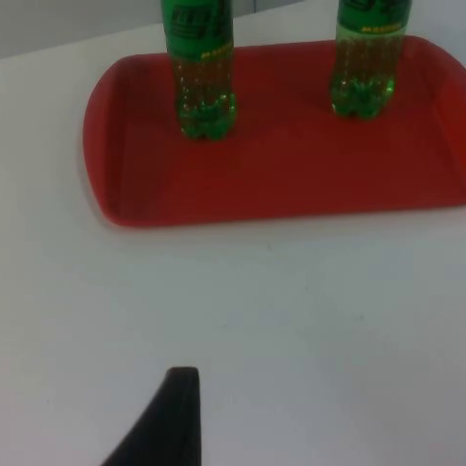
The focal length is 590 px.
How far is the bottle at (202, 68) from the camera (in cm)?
53.9
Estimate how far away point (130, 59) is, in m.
0.667
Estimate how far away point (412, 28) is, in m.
0.704
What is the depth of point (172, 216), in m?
0.525
